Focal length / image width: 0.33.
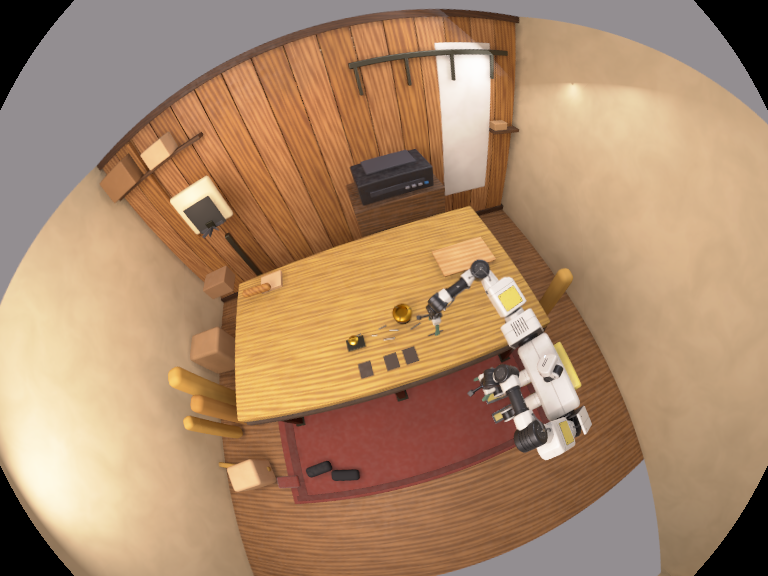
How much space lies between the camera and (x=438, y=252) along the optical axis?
2023 mm

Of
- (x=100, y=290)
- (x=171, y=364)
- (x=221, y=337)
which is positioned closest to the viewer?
(x=100, y=290)

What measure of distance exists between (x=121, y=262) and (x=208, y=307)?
1501mm

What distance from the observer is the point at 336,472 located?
1878 millimetres

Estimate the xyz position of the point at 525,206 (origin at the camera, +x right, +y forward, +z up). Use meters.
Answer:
(1.817, 2.812, 1.046)

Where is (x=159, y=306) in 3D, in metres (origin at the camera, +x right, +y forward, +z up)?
(-2.439, 2.007, -0.201)

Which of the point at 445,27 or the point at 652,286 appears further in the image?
the point at 445,27

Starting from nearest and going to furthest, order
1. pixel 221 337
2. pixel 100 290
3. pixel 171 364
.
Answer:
pixel 100 290 → pixel 171 364 → pixel 221 337

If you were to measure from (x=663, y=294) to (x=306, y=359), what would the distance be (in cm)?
286.1

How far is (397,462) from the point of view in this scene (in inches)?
75.69

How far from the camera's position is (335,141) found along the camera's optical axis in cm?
211.2

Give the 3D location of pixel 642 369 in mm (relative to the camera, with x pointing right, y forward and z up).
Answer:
(2433, 1418, -767)

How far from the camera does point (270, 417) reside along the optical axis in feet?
5.146

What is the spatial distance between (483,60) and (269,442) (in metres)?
4.454

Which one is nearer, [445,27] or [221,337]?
[445,27]

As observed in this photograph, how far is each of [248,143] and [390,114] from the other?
1.348m

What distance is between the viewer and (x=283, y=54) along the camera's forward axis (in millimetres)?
1307

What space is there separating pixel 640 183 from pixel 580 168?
26.49 inches

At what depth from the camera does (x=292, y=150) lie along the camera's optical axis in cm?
205.3

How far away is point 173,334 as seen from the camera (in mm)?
2119

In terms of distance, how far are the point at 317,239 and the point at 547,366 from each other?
2789 millimetres

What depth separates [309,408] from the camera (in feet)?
5.054
